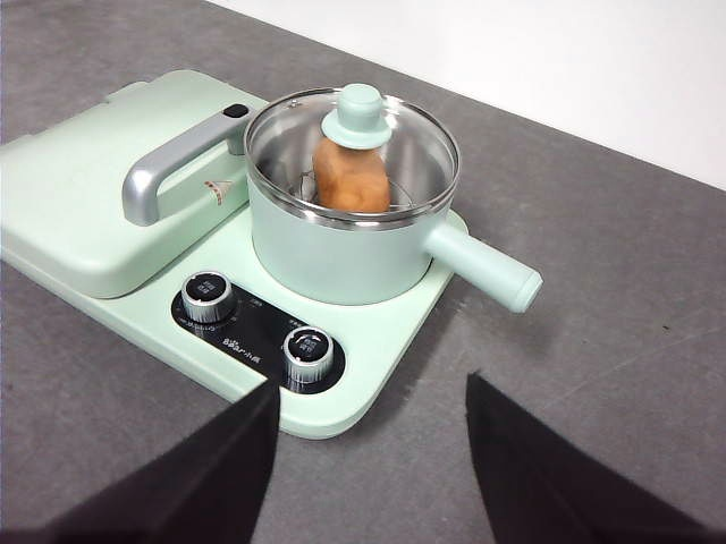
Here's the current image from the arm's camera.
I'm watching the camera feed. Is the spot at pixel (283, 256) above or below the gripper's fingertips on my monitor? above
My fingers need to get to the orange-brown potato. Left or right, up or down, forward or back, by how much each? 0.015 m to the left, 0.001 m up and 0.261 m forward
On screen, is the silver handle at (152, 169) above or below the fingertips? above
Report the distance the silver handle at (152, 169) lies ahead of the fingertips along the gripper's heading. 0.254 m
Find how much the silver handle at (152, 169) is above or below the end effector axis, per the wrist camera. 0.009 m up
